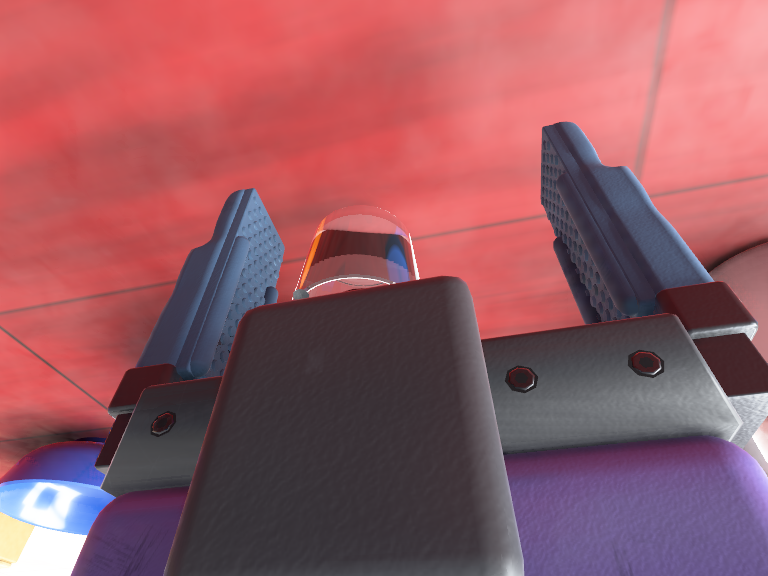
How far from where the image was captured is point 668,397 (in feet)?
0.200

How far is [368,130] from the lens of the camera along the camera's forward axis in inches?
7.36

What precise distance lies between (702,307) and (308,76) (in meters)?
0.152

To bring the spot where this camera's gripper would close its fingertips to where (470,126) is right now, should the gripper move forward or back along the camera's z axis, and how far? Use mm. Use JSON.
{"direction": "forward", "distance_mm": 31}

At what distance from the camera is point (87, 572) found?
6.2cm

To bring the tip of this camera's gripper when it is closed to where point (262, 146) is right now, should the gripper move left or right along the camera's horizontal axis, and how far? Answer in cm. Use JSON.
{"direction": "left", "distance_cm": 5.8}

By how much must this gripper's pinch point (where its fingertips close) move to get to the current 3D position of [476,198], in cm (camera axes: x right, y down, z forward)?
(3.8, -0.9, 5.6)

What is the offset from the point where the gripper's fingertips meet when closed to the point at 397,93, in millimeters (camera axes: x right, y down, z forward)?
(0, -44, 21)

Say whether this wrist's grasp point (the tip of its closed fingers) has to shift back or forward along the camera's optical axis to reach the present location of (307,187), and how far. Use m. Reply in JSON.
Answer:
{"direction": "forward", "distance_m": 0.052}

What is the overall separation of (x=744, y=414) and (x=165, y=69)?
201mm

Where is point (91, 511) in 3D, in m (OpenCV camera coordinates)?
(-0.273, 0.209, 0.415)

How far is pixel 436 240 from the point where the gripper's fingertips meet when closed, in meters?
0.078

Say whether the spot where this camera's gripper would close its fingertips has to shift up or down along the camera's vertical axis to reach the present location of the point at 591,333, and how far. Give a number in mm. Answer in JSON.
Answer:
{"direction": "down", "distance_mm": 40}

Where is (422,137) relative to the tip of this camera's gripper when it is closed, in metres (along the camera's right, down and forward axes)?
(0.011, -0.031, 0.034)

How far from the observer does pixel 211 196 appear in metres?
0.210

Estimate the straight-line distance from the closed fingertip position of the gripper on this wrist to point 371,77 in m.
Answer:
0.052

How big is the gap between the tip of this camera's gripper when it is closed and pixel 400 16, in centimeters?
6.3

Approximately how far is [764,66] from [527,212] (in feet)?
0.329

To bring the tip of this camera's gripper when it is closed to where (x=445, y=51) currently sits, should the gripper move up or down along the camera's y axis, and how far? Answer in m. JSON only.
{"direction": "up", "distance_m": 0.055}

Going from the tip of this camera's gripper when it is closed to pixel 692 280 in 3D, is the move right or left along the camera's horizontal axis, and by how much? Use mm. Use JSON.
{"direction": "right", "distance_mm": 53}
